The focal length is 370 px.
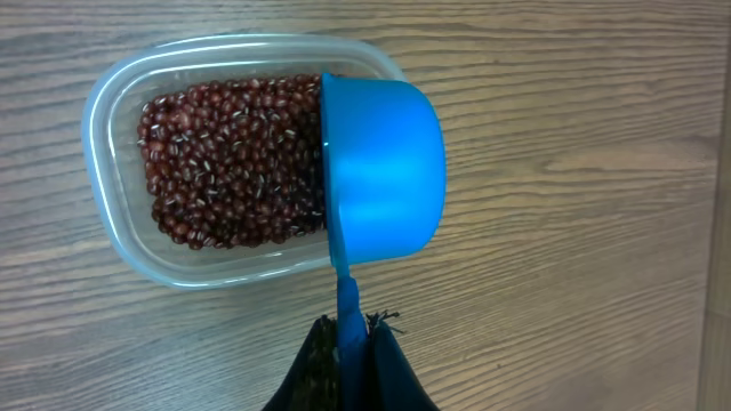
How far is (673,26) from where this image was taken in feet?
1.199

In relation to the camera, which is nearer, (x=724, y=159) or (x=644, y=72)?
(x=644, y=72)

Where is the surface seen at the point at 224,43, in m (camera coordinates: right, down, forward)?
(-0.064, -0.074, 0.169)

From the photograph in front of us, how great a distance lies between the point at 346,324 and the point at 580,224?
0.358m

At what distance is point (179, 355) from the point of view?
0.253 m

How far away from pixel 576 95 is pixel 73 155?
391mm

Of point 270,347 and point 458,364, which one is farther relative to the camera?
point 458,364

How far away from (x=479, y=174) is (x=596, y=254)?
175mm

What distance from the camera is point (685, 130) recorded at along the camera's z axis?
0.397 metres

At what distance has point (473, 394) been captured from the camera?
0.351m

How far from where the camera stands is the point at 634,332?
421mm

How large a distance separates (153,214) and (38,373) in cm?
13.5

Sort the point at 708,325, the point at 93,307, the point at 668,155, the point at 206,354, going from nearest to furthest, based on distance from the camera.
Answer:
the point at 93,307 < the point at 206,354 < the point at 668,155 < the point at 708,325

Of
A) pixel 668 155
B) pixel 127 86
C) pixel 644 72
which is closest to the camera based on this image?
pixel 127 86

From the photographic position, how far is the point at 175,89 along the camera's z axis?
19.5 centimetres

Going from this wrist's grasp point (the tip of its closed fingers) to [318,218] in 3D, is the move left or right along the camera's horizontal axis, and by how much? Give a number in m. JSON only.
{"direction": "left", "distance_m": 0.025}

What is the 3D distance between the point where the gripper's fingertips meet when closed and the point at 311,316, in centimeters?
19.8

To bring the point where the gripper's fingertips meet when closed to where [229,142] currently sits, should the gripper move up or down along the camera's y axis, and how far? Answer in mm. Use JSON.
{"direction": "up", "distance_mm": 69}

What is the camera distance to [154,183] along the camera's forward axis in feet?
0.653

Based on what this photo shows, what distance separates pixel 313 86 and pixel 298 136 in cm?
3.1

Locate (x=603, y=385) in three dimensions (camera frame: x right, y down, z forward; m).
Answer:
(0.274, 0.206, 0.416)

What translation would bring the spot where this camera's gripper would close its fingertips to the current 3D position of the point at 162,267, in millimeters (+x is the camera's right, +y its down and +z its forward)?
(-95, -5, 80)

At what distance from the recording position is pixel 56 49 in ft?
0.669

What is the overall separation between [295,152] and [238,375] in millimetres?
175

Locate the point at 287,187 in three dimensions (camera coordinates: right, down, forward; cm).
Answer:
(-4.2, -0.9, 20.6)

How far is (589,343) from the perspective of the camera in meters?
0.398

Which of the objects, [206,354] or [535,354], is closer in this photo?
[206,354]
